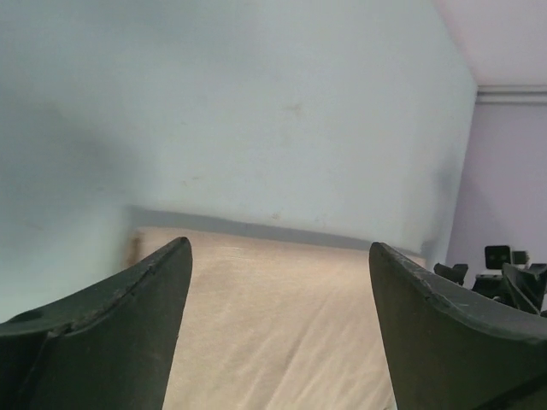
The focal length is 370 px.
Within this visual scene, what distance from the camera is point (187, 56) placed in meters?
0.17

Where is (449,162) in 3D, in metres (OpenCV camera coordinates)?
(0.296, -0.071, 0.603)

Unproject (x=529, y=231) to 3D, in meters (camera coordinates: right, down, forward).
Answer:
(0.476, 0.050, 0.662)

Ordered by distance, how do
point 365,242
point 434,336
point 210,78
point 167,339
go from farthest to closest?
point 365,242 > point 210,78 > point 167,339 > point 434,336

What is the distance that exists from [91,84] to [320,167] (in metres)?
0.17

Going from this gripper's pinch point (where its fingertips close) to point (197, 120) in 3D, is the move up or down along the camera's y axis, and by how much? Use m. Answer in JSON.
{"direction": "up", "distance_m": 0.060}

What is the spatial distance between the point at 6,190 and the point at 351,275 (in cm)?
29.6

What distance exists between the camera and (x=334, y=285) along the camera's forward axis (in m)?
0.33

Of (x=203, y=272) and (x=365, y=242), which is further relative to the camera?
(x=365, y=242)

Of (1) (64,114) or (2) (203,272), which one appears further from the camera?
(2) (203,272)

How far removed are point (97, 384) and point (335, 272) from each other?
26.8 centimetres

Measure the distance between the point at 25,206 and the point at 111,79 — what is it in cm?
5.7

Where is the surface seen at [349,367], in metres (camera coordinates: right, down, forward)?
(0.084, 0.177, 0.395)

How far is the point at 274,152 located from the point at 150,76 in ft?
0.31

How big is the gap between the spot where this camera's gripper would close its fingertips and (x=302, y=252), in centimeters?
13.0

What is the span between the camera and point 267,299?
0.826 ft

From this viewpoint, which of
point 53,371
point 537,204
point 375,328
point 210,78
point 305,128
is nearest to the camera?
point 53,371

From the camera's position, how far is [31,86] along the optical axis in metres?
0.12

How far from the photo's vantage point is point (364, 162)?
1.109 feet

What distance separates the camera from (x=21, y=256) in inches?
5.11

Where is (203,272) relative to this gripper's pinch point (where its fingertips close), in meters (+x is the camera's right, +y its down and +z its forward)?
(-0.041, 0.018, 0.051)

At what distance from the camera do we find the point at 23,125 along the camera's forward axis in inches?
4.88

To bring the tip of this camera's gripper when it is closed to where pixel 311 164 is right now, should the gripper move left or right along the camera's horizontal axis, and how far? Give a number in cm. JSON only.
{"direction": "right", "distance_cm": 2.5}

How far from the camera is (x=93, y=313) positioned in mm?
79

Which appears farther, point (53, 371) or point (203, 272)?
point (203, 272)

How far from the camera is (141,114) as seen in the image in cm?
15.7

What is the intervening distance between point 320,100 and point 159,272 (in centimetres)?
19.0
